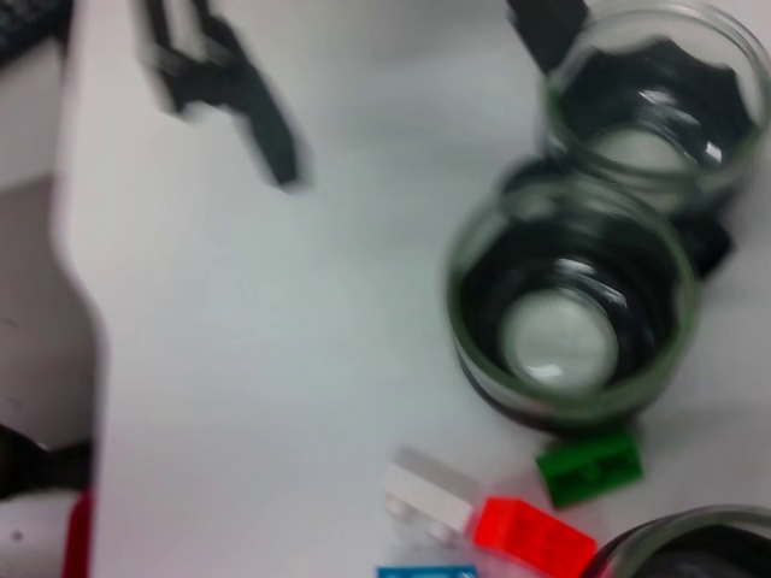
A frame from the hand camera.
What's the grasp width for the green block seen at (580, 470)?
0.017 m
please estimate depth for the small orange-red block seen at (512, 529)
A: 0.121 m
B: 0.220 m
B
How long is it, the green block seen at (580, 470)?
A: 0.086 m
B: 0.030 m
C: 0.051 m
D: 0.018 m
B
